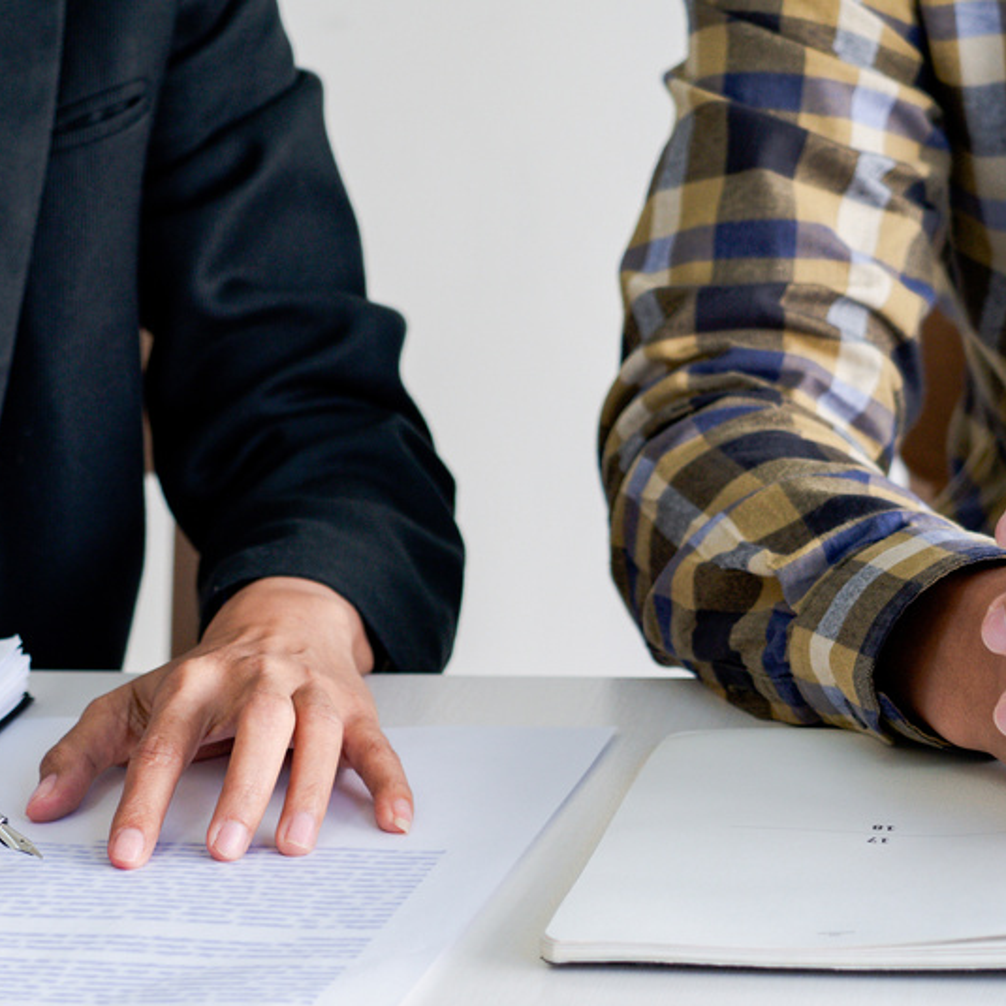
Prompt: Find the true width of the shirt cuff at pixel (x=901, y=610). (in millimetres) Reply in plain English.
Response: To fit around the shirt cuff at pixel (x=901, y=610), the fingers should spread 64 millimetres.

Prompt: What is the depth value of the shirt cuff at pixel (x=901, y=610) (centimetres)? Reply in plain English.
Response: The estimated depth of the shirt cuff at pixel (x=901, y=610) from the camera is 92.9 centimetres.

